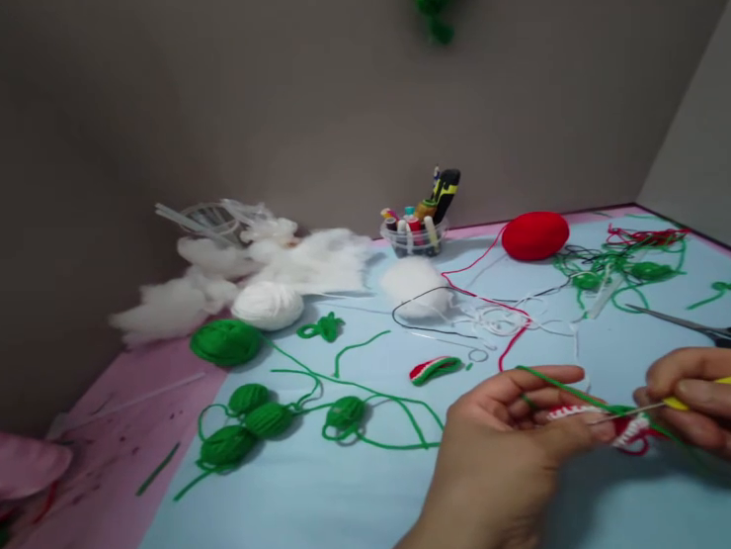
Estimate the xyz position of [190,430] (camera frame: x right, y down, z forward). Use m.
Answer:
(-0.158, 0.191, 0.280)

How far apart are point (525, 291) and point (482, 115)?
0.64 m

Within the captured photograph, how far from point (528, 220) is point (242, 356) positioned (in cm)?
41.4

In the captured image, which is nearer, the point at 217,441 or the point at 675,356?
the point at 675,356

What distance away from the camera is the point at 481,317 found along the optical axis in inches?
12.98

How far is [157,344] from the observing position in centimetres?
41.7

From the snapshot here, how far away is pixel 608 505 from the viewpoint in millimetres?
161

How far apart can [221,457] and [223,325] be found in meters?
0.16

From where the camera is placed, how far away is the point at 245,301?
1.197ft

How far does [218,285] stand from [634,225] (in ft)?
2.00

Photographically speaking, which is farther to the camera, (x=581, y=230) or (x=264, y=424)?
(x=581, y=230)

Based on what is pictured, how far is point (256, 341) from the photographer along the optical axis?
0.35m

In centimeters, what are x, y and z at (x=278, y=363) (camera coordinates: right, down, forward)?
(-9.3, 13.1, 33.5)

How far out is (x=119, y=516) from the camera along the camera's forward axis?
0.23m

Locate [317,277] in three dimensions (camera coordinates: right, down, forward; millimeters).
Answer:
(-63, 10, 438)

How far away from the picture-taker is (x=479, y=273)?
420 mm

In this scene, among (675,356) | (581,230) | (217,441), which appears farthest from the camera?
(581,230)

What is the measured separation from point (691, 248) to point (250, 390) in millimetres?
574

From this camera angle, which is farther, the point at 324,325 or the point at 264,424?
the point at 324,325

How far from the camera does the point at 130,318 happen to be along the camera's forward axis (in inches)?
15.61

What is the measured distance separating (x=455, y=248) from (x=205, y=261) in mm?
365

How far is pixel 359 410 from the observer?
247 mm

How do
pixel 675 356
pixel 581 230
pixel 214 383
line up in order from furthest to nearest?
pixel 581 230, pixel 214 383, pixel 675 356
